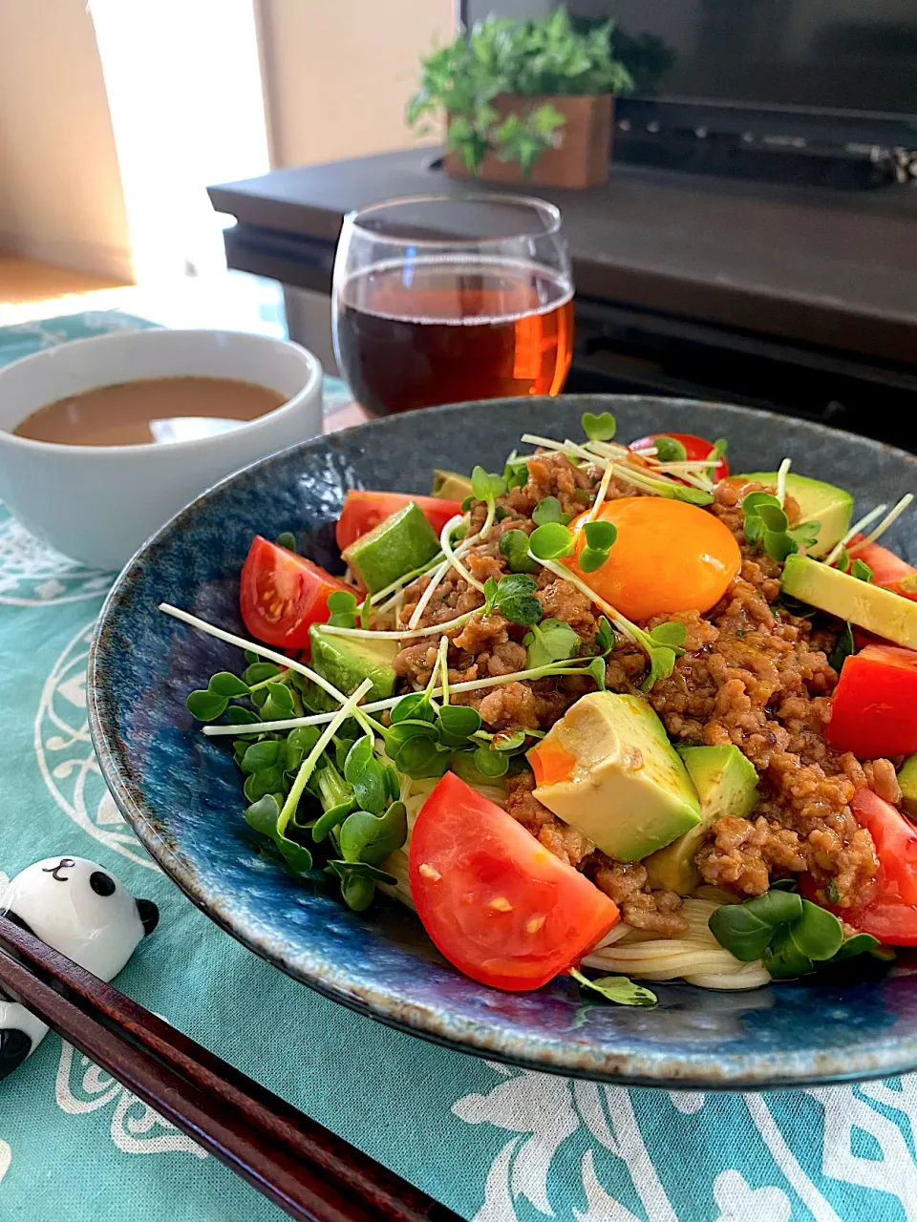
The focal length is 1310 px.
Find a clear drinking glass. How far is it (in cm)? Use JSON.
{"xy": [451, 300], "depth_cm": 46.8}
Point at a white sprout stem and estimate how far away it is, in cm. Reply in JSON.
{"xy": [395, 698], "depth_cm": 34.9}
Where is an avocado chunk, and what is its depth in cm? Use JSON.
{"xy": [616, 776], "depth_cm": 29.4}
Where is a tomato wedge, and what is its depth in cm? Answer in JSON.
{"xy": [499, 893], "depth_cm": 29.5}
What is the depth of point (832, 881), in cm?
30.5
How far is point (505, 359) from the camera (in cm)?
47.6
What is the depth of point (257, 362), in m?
0.504
